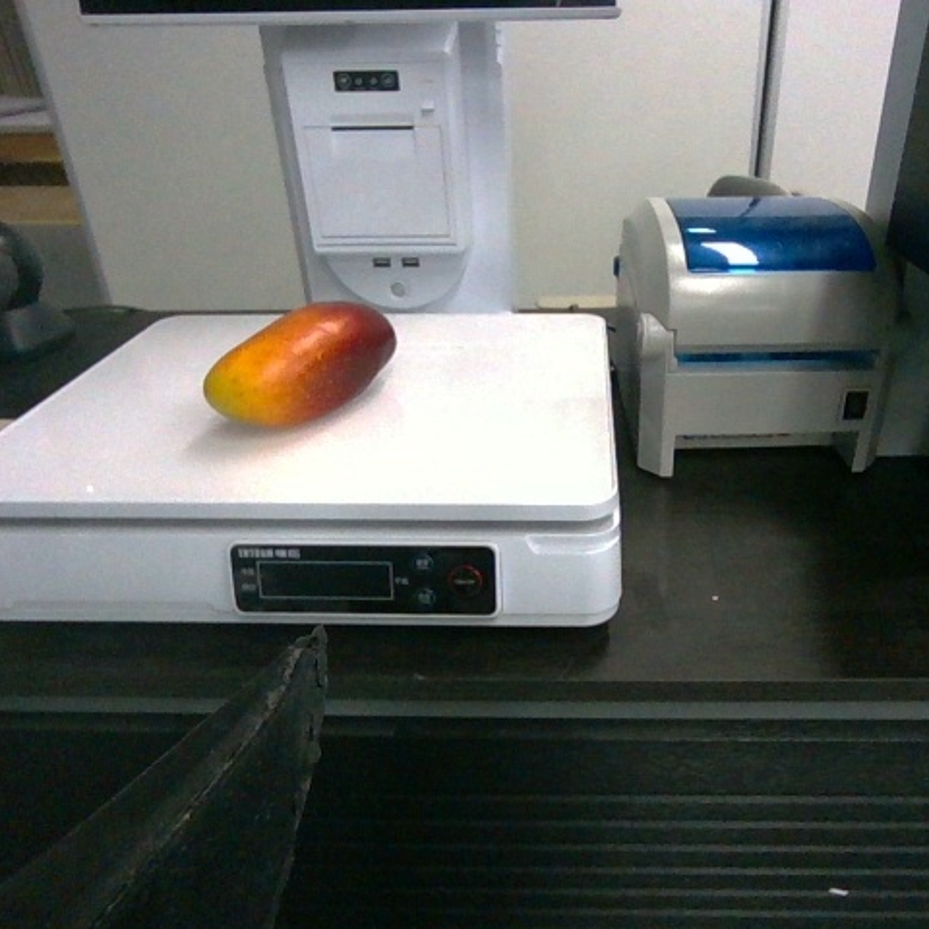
Query: Figure out whether the mango lies left or right of the hand. Tell me briefly.
Result: Left, that's it.
Query: What direction, left or right, puts the gripper in line with the white scale? Tell me briefly.
Result: left
Query: Is the gripper going to be short of the white scale even after moving 0.1 m in the direction it points? Yes or no?
Result: Yes
Query: would 0.5 m of forward travel leave the gripper short of the mango
Yes or no?
Result: No
